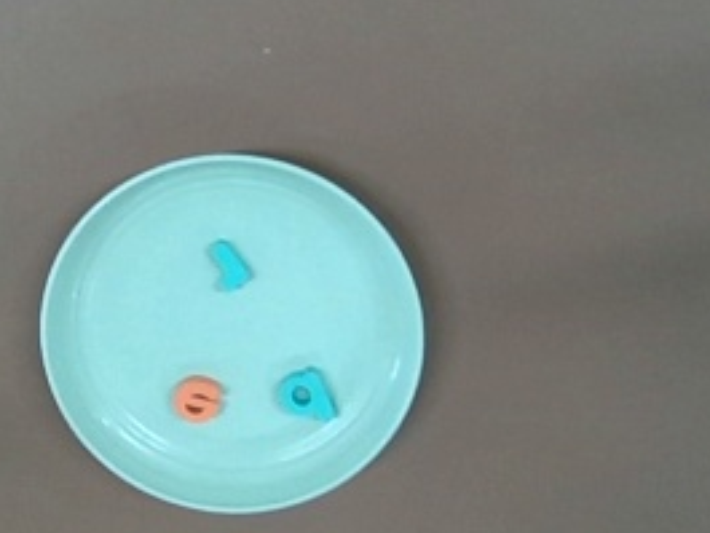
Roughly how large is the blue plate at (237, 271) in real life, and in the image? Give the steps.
True span ≈ 19.8 cm
Edge pixels: (41, 334), (421, 334)
Span in the image = 421 - 41 = 380 px
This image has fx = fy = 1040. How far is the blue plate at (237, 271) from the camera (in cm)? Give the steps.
Distance from the camera = focal length * true span / span in the image = 1040 * 19.8 / 380 = 54.2 cm
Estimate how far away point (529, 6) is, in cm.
50.2
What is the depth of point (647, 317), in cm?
54.7
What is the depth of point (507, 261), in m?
0.542
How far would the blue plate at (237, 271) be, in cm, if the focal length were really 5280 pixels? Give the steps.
Distance from the camera = focal length * true span / span in the image = 5280 * 19.8 / 380 = 275.1 cm
